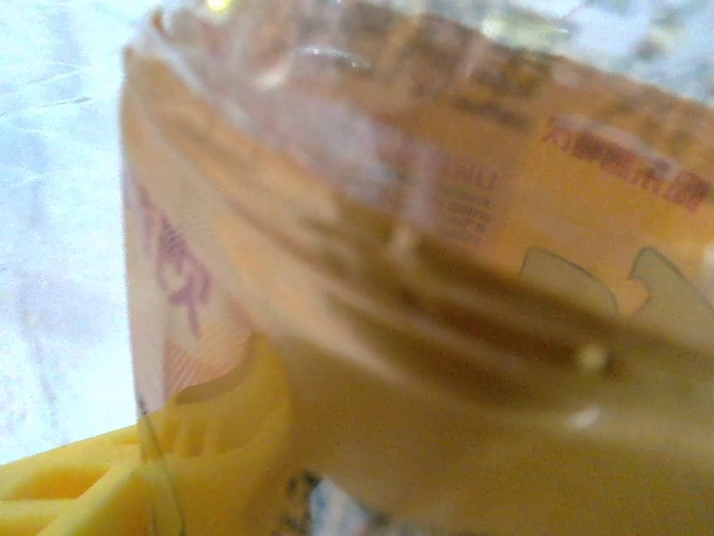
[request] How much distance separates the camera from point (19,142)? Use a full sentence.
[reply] In this image, the depth of point (19,142) is roughly 12.5 cm.
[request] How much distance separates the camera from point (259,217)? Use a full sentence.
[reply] In this image, the depth of point (259,217) is roughly 9.6 cm.
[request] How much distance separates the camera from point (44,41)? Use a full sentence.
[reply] In this image, the depth of point (44,41) is roughly 10.8 cm.
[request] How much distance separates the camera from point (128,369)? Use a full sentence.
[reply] In this image, the depth of point (128,369) is roughly 17.5 cm.
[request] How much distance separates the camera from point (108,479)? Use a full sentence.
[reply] In this image, the depth of point (108,479) is roughly 6.4 cm.
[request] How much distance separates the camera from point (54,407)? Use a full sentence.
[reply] In this image, the depth of point (54,407) is roughly 19.8 cm.
